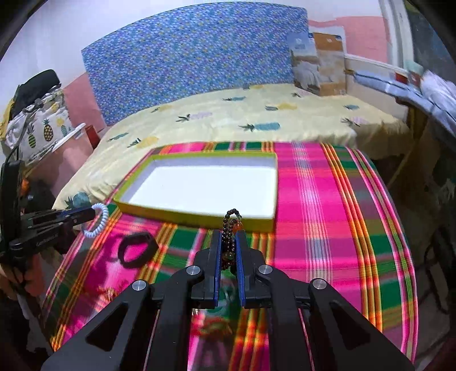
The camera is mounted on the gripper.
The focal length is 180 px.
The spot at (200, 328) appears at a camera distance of 0.143 metres.
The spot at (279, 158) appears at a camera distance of 0.346 metres.
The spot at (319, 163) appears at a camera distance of 0.313 metres.
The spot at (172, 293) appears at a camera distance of 0.058 metres.
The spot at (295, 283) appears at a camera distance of 0.066 metres.
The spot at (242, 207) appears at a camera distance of 0.262 metres.
